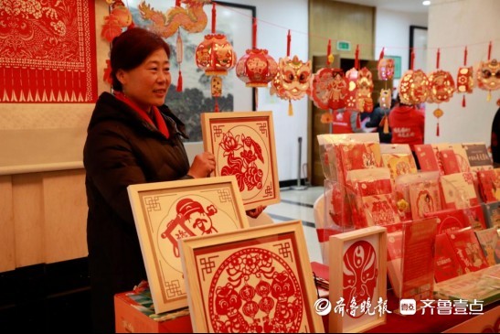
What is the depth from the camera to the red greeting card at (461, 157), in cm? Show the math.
Edge pixels: (456, 143), (467, 171)
Actual span parallel to the image plane ≈ 13.1 cm
Span in pixels = √((467 − 456)² + (171 − 143)²) = 30 px
Focal length ≈ 490 px
Depth = focal length × actual span ÷ span in pixels = 490 × 13.1 ÷ 30 = 214.0 cm
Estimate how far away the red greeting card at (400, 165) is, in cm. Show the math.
Edge pixels: (385, 166), (416, 166)
Actual span parallel to the image plane ≈ 11.8 cm
Span in pixels = 416 − 385 = 31 px
Depth = focal length × actual span ÷ span in pixels = 490 × 11.8 ÷ 31 = 186.5 cm
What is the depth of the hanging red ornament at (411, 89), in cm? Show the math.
Edge pixels: (413, 69), (413, 104)
Actual span parallel to the image plane ≈ 26.8 cm
Span in pixels = 104 − 69 = 35 px
Depth = focal length × actual span ÷ span in pixels = 490 × 26.8 ÷ 35 = 375.2 cm
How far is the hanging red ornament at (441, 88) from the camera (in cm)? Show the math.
Edge pixels: (440, 69), (440, 103)
Actual span parallel to the image plane ≈ 26.7 cm
Span in pixels = 103 − 69 = 34 px
Depth = focal length × actual span ÷ span in pixels = 490 × 26.7 ÷ 34 = 384.8 cm
